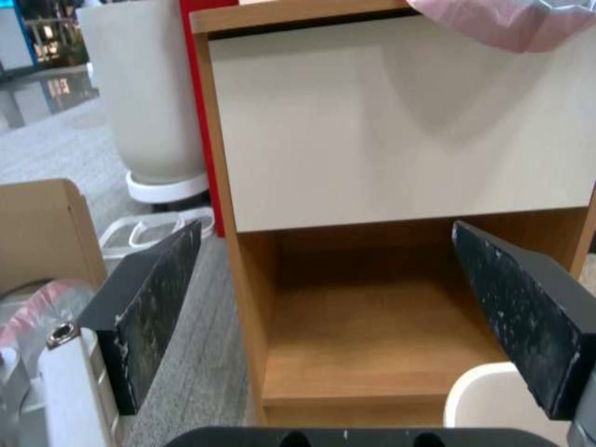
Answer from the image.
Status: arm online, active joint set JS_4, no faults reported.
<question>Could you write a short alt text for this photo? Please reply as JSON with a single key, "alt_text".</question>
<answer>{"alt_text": "Two dark gripper fingers in front of a small wooden cabinet with a white upper panel and an open lower shelf"}</answer>
<question>How far does the point at 581,85 lie from the point of view of this shot? Roughly is fine. Don't use digits.</question>
<answer>Twenty-six centimetres</answer>
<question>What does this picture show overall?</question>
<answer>A gripper with two dark fingers faces a small wood-toned cabinet with a white panel and an empty open compartment, with a cardboard box and a large pale planter-like container off to the left.</answer>
<question>What's the extra depth of the point at 64,96 beyond the point near 384,137? Roughly is fine. Don't use digits.</question>
<answer>Three hundred three centimetres</answer>
<question>What's the length of the vector from the point at 492,167 to the point at 159,425? Roughly is fine. Don't use digits.</question>
<answer>Fifty-five centimetres</answer>
<question>How far does the point at 198,394 lie from the point of view of this shot? Roughly is fine. Don't use digits.</question>
<answer>Fifty-three centimetres</answer>
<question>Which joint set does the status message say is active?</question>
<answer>JS_4</answer>
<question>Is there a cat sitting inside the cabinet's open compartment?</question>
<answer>No, it's empty.</answer>
